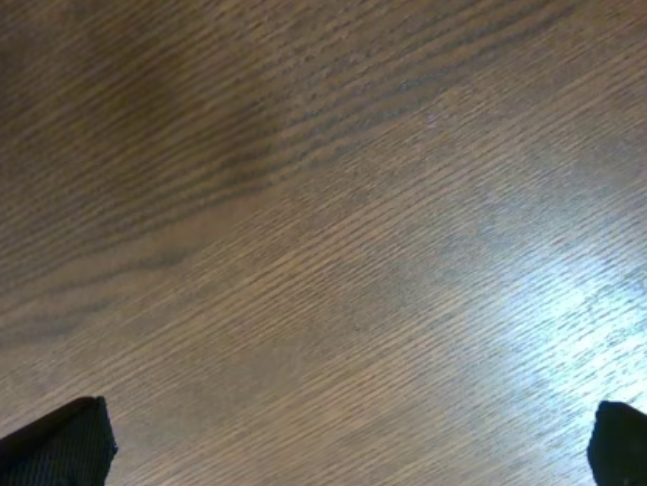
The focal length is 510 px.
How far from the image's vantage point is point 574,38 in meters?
0.18

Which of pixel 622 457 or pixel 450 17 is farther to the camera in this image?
pixel 450 17

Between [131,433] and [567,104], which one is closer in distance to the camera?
[567,104]

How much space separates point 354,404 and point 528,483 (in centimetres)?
8.5

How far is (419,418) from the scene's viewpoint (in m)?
0.21

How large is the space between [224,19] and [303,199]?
68 millimetres

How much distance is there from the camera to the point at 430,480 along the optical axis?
0.697ft

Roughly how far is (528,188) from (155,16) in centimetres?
14.7

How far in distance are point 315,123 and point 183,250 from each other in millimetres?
68

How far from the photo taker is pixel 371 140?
183 millimetres

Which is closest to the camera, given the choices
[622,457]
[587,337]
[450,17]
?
[622,457]

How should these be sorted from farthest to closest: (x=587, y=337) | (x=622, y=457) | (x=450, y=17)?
(x=587, y=337) → (x=450, y=17) → (x=622, y=457)

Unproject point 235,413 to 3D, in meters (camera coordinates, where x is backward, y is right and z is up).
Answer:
(-0.206, -0.036, -0.069)

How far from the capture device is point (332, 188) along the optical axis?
0.19 meters

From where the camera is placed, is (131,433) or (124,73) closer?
(124,73)

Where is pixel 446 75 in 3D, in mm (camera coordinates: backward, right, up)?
(-178, 44, 60)

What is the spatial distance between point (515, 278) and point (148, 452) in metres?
0.16

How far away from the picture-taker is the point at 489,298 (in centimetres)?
19.6

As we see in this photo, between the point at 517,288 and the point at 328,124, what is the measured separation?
0.318ft

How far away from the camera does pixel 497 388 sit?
20.4cm

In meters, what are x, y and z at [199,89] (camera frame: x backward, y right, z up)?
(-0.180, -0.044, 0.054)

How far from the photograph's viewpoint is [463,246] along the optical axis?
0.628 ft

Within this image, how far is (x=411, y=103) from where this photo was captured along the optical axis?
0.18 metres
